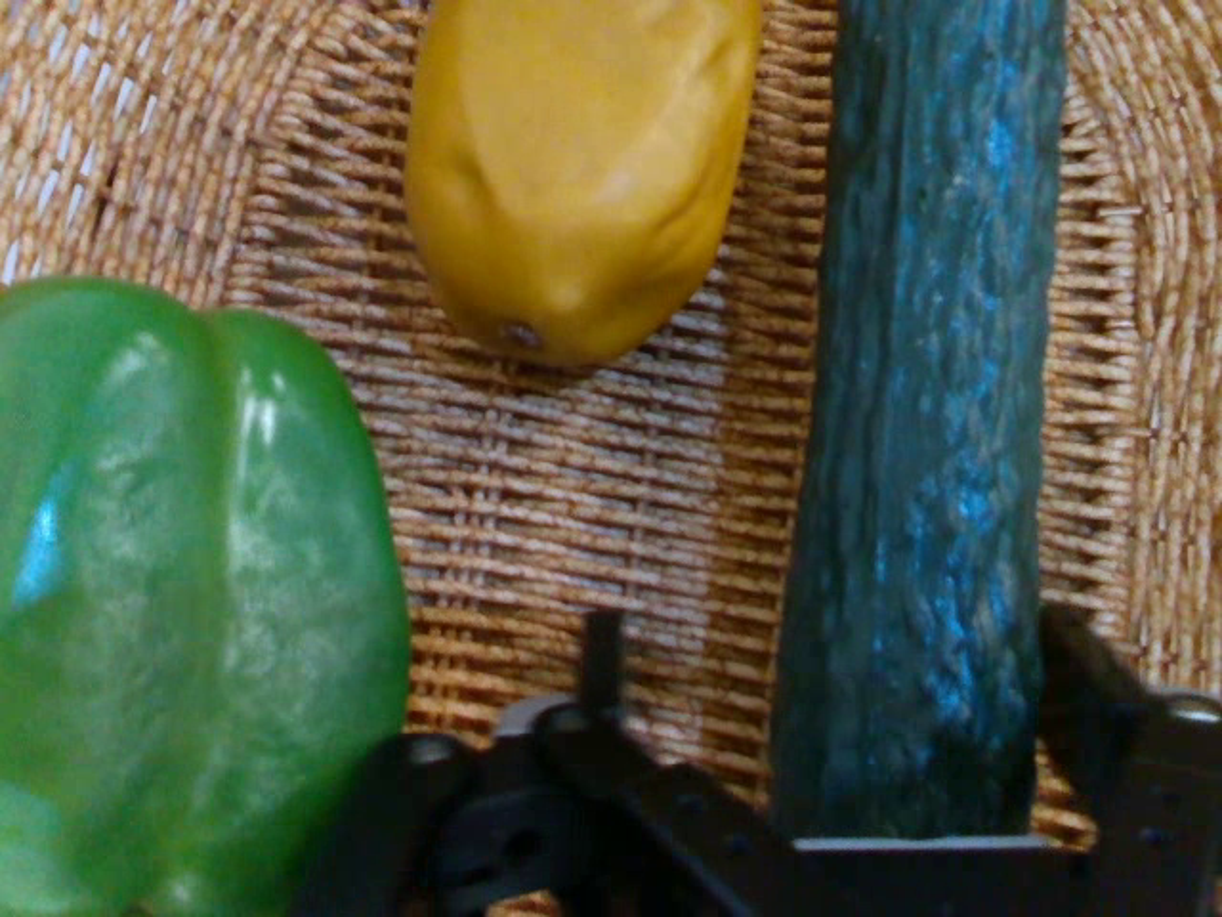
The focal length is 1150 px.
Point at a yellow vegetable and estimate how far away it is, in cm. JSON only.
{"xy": [571, 163], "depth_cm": 16.6}
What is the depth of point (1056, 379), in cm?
22.4
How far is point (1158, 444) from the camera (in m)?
0.218
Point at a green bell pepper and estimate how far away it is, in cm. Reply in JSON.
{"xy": [180, 593], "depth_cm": 14.0}
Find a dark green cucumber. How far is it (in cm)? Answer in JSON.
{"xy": [934, 440], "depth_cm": 16.8}
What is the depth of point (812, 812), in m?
0.168
